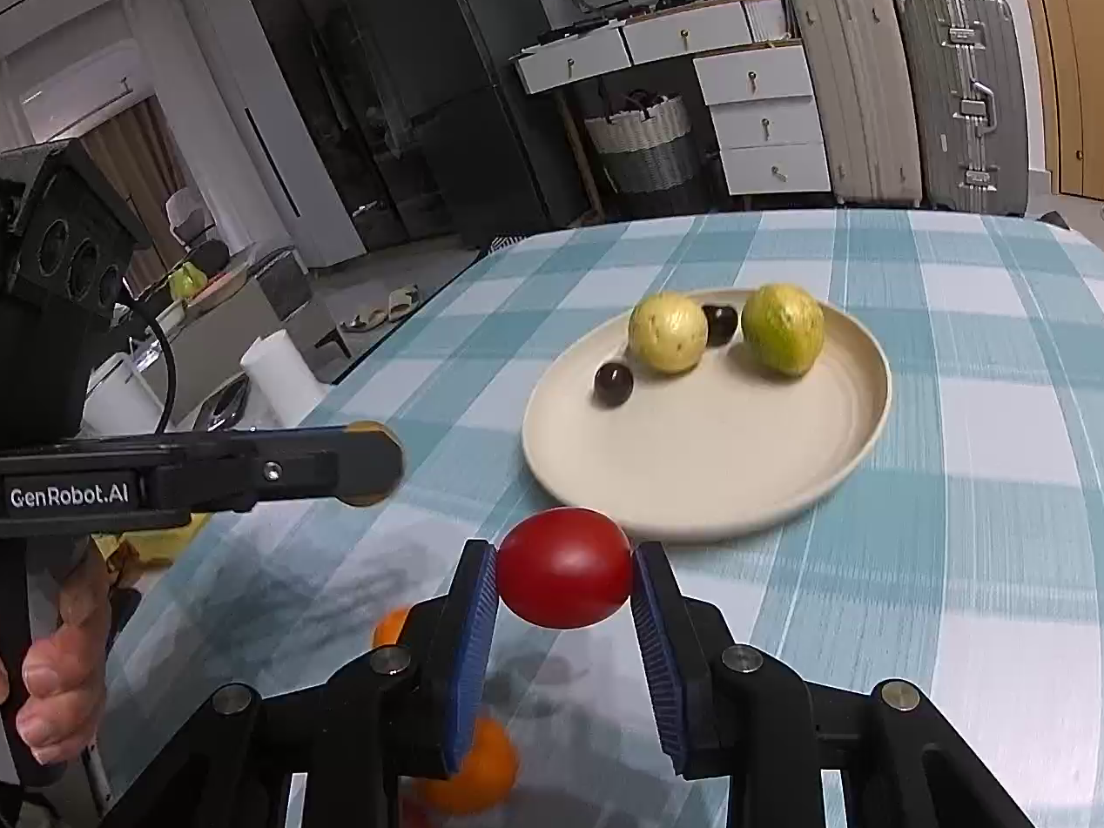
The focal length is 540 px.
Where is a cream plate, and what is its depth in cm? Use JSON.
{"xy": [723, 449], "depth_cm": 26.5}
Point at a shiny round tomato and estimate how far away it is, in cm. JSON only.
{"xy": [563, 563], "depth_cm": 11.7}
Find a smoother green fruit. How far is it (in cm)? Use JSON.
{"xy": [781, 319], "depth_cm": 26.3}
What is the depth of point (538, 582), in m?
0.12
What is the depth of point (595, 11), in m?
1.74
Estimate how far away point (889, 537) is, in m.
0.19
